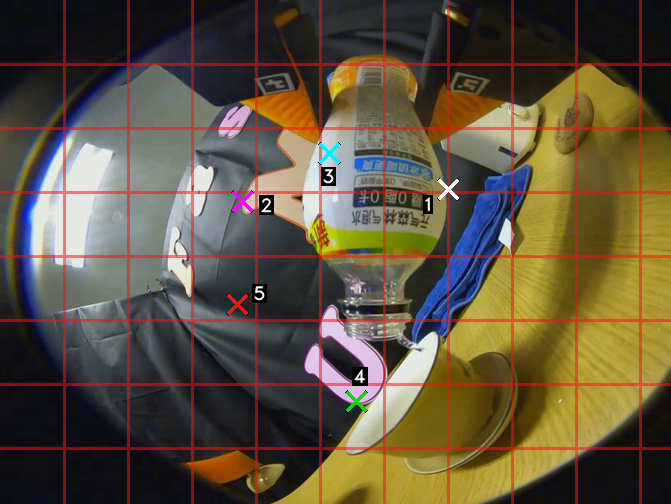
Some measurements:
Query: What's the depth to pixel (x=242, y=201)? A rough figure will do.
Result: 70 cm
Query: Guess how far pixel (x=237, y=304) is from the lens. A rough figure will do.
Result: 80 cm
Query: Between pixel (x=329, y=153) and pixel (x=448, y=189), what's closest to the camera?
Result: Pixel (x=329, y=153)
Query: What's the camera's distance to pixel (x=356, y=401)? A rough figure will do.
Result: 56 cm
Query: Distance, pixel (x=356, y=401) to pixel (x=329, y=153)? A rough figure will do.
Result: 75 cm
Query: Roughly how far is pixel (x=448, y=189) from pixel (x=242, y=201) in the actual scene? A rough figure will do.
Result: 63 cm
